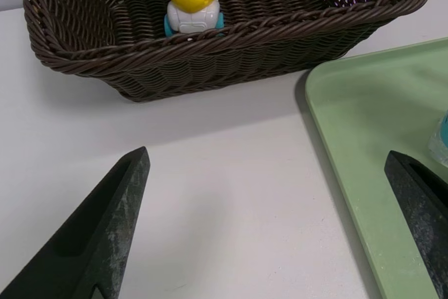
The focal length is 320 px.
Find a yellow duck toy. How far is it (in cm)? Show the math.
Pixel: (195, 15)
Edge pixels: (167, 13), (219, 5)
Apparent size = sqrt((219 - 167)**2 + (13 - 5)**2) = 53 px
Physical size ~ 4.9 cm
Depth = focal length * physical size / apparent size = 320 * 4.9 / 53 = 29.6 cm
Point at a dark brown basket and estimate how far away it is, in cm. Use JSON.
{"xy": [98, 39], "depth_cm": 29.5}
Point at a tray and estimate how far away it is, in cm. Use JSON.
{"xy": [381, 94], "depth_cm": 31.2}
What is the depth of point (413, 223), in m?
0.104
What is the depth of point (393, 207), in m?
0.268
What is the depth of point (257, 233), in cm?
26.3
